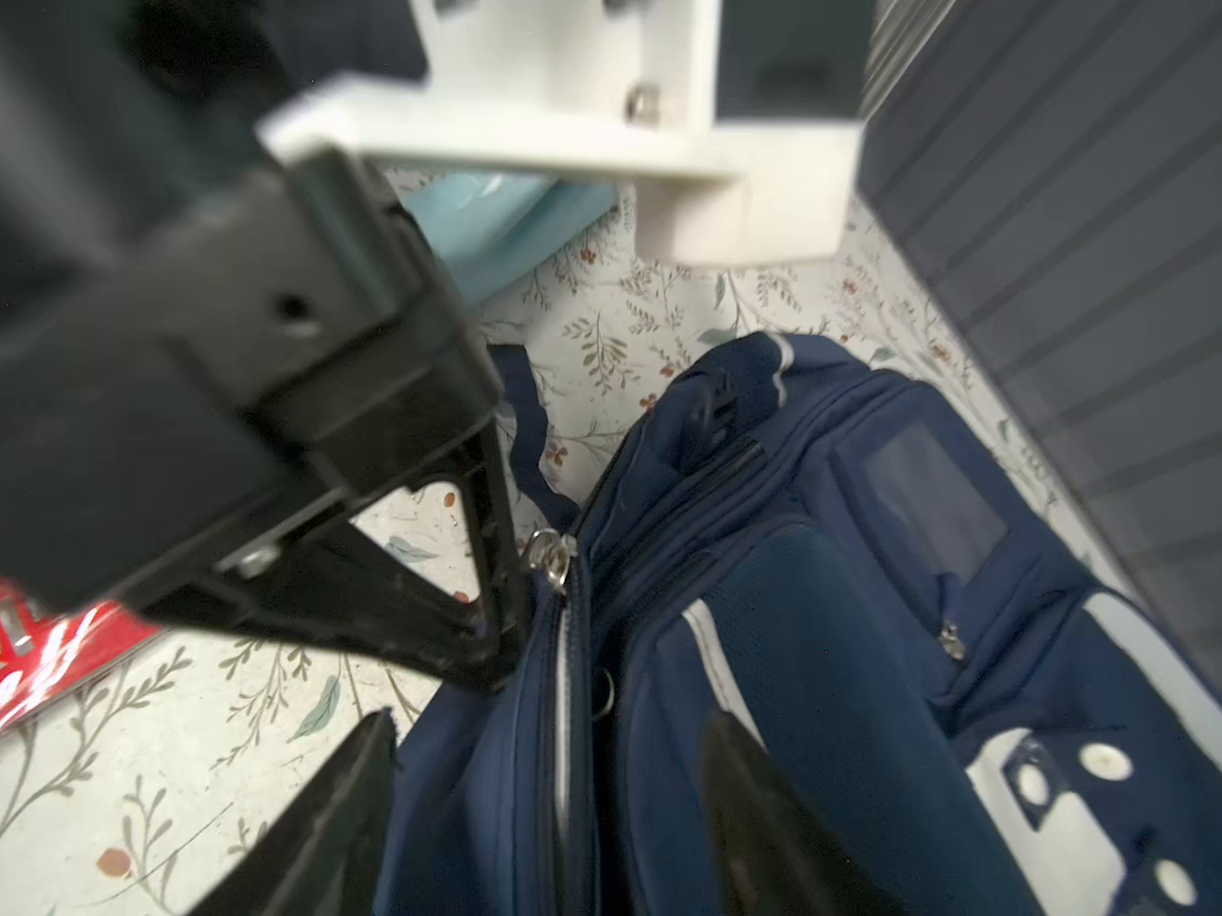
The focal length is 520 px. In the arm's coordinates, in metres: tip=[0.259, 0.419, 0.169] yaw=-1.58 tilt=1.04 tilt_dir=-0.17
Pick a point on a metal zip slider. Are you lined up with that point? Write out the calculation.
Metal zip slider: pixel (560, 545)
Where the gripper would land if lowered straight down: (453, 768)
Error right in the image ≈ 0.005 m
Error up in the image ≈ 0.038 m
Image right, in the arm's axes = (cos(yaw), sin(yaw)) = (cos(-1.58), sin(-1.58)) = (-0.009, -1.000)
Image up, in the arm's axes = (-sin(yaw), cos(yaw)) = (1.000, -0.009)
Move = error right × image right + error up × image up = 0.005 × (-0.009, -1.000) + 0.038 × (1.000, -0.009) = (0.038, -0.005) m
Target = tip + move = (0.259, 0.419) + (0.038, -0.005) = (0.297, 0.414) m
Length of the move = √(0.038² + (-0.005)²) = 0.038 m
Lined up (within 0.02 m)? 0.038 ≥ 0.02, so no
